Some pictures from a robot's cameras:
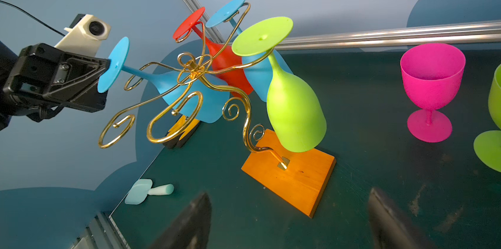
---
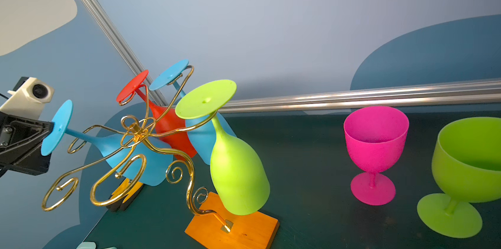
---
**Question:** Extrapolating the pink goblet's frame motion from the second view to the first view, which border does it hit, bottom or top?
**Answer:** top

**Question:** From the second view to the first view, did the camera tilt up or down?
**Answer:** down

